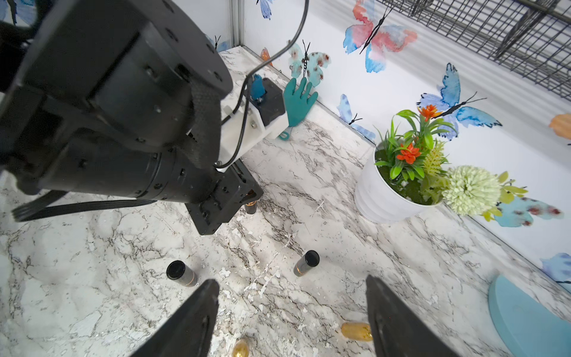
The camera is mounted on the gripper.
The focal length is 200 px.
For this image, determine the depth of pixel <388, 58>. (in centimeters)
42.7 cm
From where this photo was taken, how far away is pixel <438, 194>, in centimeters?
29.4 cm
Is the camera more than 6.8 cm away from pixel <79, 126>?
yes
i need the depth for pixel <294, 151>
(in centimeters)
45.3 cm
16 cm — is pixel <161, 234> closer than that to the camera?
no
